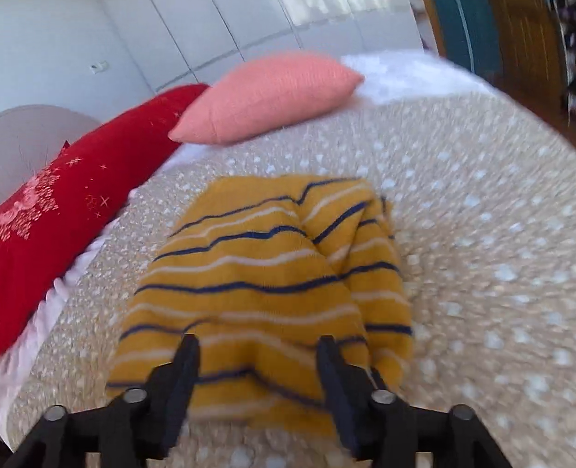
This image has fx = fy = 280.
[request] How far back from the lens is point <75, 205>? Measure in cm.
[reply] 47.7 centimeters.
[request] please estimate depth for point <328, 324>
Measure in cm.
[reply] 14.7 centimeters.
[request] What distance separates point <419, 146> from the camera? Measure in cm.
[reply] 35.2 centimeters.
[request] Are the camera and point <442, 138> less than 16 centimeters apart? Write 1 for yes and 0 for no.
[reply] 0
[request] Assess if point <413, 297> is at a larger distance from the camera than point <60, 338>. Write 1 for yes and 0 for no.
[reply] 0
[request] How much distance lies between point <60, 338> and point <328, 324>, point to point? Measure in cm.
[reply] 40.9 centimeters.
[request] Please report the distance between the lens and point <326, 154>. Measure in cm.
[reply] 40.9 centimeters.
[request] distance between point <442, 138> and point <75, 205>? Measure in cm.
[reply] 68.2 centimeters.
